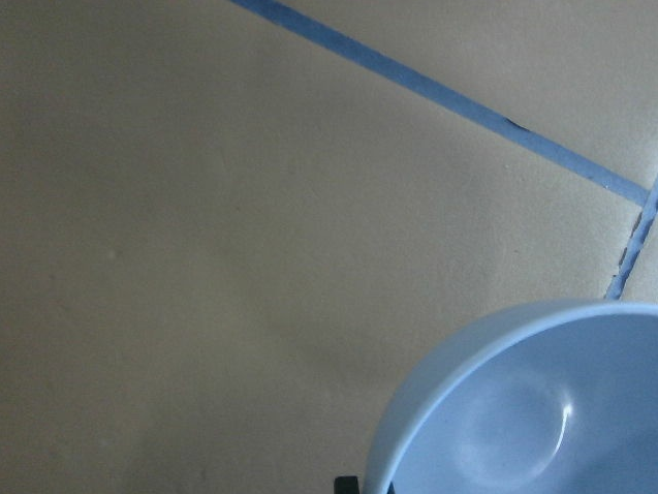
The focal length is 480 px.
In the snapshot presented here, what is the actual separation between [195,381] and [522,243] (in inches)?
7.30

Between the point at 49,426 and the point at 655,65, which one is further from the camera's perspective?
the point at 655,65

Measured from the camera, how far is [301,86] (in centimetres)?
23.2

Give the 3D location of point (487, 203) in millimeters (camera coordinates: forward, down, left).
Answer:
(256, -23, -84)

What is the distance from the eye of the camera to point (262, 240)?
23.5 centimetres

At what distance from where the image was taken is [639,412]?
7.36 inches

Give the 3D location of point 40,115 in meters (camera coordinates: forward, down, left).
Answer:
(0.212, -0.058, 0.127)

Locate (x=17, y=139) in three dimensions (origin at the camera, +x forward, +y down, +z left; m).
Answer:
(0.211, -0.048, 0.137)

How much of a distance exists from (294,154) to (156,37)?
8.1cm

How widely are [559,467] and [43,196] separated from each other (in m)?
0.252

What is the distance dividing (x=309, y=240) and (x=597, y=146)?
0.169m

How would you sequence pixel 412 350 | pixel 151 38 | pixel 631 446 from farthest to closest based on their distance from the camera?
pixel 412 350 → pixel 151 38 → pixel 631 446

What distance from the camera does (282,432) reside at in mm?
245

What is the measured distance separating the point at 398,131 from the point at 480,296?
9.8 centimetres

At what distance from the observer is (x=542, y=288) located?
266 mm

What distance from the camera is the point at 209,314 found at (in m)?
0.233

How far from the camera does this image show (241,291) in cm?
23.5

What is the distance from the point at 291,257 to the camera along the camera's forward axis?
238 millimetres

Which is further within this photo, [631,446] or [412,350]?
[412,350]

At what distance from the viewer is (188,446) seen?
237mm

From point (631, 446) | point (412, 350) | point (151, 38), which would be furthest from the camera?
point (412, 350)

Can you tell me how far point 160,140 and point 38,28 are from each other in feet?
0.224

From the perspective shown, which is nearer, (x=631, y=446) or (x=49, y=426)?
(x=631, y=446)
